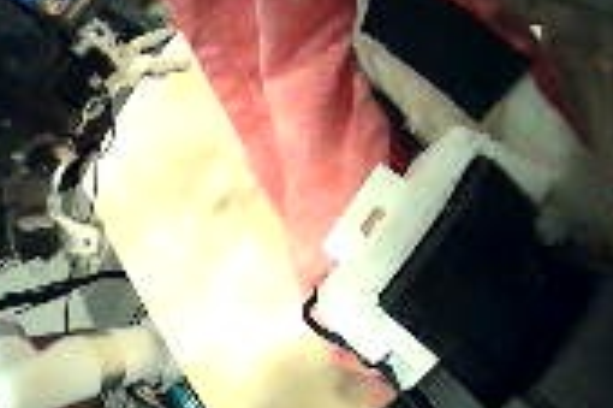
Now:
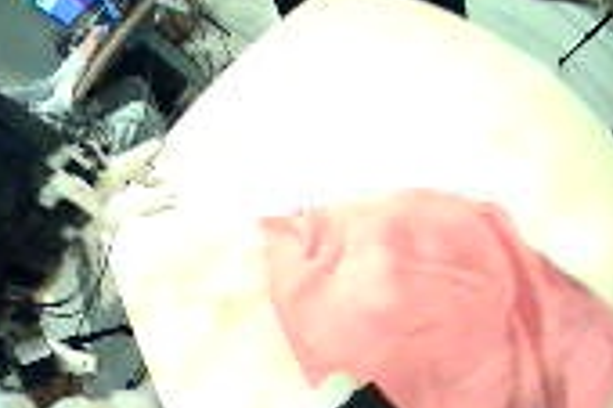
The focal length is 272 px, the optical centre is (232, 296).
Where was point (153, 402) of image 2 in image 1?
[153, 338]
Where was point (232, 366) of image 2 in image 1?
[224, 275]
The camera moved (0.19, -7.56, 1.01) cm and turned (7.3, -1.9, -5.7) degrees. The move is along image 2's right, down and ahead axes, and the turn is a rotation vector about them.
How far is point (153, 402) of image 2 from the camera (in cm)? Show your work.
In image 1: (153, 338)
Lens distortion: too large to triangulate
Depth by eye ≈ 43.8 cm
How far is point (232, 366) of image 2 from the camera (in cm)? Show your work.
In image 1: (224, 275)
Lens distortion: small
With the camera's turn undone = (224, 275) rotated by (-7.3, 1.9, 5.7) degrees = (233, 309)
Parallax in y = 309 - 366 = -57 px
Pixels from centre = 309 - 296 = 13 px
Depth = (focal length × move down - pixels from centre × move ahead) / parallax = (272 × (-7.56) - 13 × 1.01) / (-57) = (-2056.32 - 13.13) / (-57) = -2069.45 / (-57) = 36.3 cm
